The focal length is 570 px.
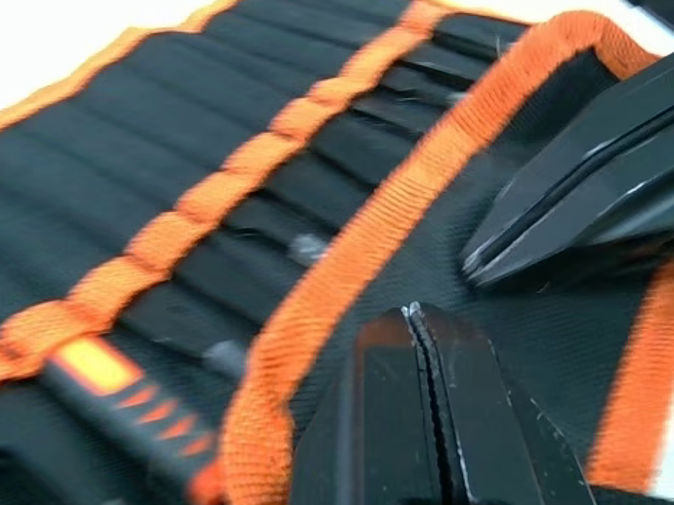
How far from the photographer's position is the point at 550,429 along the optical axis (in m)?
0.065

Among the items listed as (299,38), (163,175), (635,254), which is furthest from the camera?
(299,38)

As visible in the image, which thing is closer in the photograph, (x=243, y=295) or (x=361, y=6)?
(x=243, y=295)

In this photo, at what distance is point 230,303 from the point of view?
0.347 ft

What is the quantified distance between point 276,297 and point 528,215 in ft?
0.162

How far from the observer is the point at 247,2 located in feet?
0.617

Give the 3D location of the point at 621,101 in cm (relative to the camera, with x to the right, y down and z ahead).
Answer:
(5.4, -2.9, 10.6)

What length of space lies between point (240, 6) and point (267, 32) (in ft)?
0.064

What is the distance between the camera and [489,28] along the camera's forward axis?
6.59 inches

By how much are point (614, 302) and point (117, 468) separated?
91 millimetres

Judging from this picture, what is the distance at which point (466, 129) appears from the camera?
0.452ft

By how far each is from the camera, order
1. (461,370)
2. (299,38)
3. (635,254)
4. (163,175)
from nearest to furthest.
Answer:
(461,370)
(635,254)
(163,175)
(299,38)

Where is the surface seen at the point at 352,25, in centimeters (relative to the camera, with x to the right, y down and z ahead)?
(0.5, -6.9, 17.4)

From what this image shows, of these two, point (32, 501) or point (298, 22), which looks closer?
point (32, 501)

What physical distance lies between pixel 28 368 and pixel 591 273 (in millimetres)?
101

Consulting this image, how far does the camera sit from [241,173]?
129mm

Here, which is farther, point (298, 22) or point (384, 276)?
point (298, 22)

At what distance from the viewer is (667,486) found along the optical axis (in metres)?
0.084

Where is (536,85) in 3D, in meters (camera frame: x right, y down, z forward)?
(0.050, -0.041, 0.140)

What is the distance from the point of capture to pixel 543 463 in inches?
2.37

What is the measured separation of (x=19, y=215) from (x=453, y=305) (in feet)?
0.303

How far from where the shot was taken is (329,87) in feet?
0.498

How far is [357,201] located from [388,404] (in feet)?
0.217
